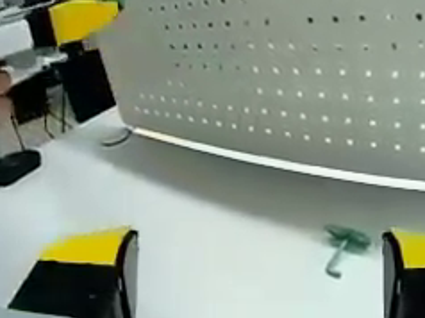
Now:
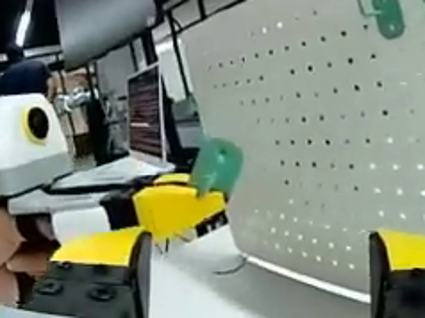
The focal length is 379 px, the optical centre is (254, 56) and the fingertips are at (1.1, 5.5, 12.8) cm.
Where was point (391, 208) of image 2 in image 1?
[267, 82]
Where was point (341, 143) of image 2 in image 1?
[215, 15]
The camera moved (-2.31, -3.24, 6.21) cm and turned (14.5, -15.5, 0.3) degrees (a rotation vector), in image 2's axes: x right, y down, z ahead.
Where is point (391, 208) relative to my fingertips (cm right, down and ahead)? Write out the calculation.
Same point in image 1: (267, 82)
Lens distortion: too large to triangulate
Estimated depth ≈ 32.4 cm
Right of the camera ≈ 13.1 cm
Down from the camera ≈ 14.4 cm
From the fingertips = (right, down, depth) − fingertips = (13.1, 14.4, 32.4) − (1.1, 5.5, 12.8) = (12.0, 8.9, 19.6) cm
Would the fingertips close on that exact spot? no
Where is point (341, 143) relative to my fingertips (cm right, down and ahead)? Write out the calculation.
Same point in image 1: (215, 15)
Lens distortion: too large to triangulate
Estimated depth ≈ 36.2 cm
Right of the camera ≈ 8.7 cm
Down from the camera ≈ 8.6 cm
From the fingertips = (right, down, depth) − fingertips = (8.7, 8.6, 36.2) − (1.1, 5.5, 12.8) = (7.6, 3.1, 23.4) cm
Would the fingertips close on that exact spot? no
